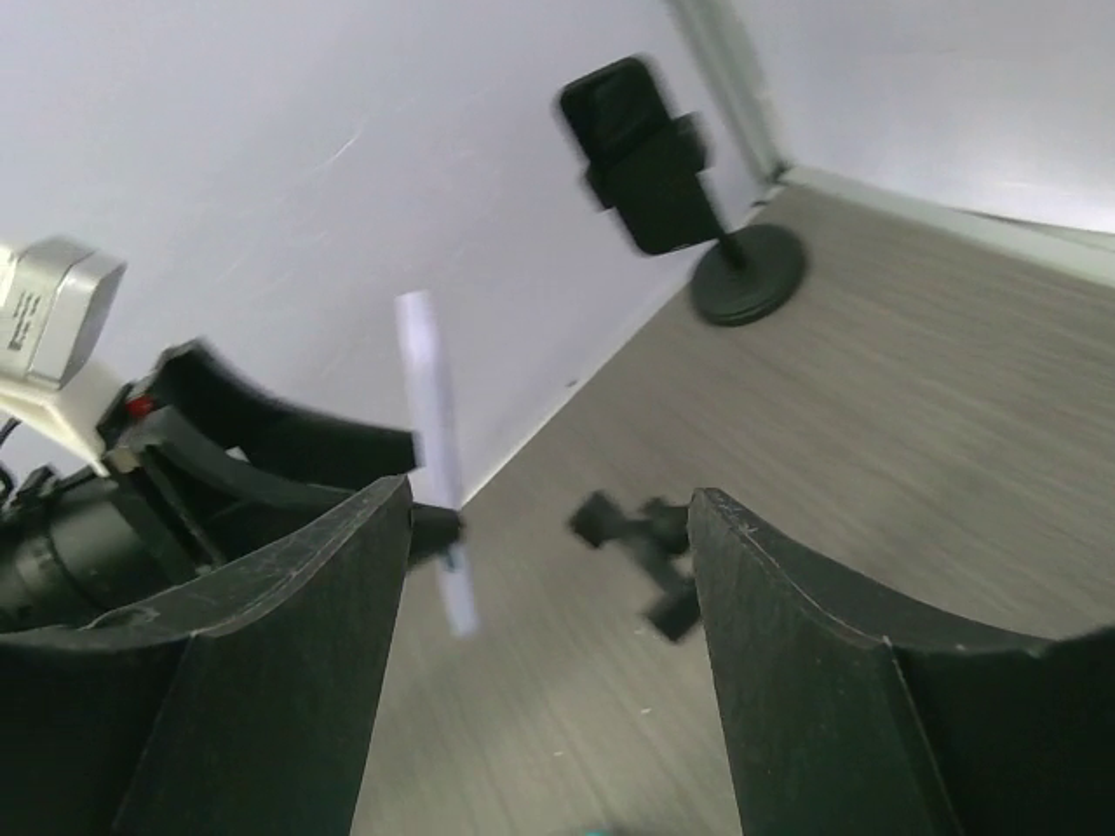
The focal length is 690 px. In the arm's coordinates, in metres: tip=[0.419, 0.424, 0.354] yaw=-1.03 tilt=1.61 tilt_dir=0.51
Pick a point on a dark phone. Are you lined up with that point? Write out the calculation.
Dark phone: at (614, 108)
Where the gripper would land if it went straight down: (888, 811)
Error right in the image ≈ -0.007 m
Error up in the image ≈ 0.376 m
Image right, in the arm's axes = (cos(yaw), sin(yaw)) = (cos(-1.03), sin(-1.03)) = (0.515, -0.857)
Image up, in the arm's axes = (-sin(yaw), cos(yaw)) = (0.857, 0.515)
Move = error right × image right + error up × image up = -0.007 × (0.515, -0.857) + 0.376 × (0.857, 0.515) = (0.319, 0.200) m
Target = tip + move = (0.419, 0.424) + (0.319, 0.200) = (0.738, 0.624) m
Distance to move = √(0.319² + 0.200²) = 0.377 m
Lined up (within 0.02 m)? 0.377 ≥ 0.02, so no
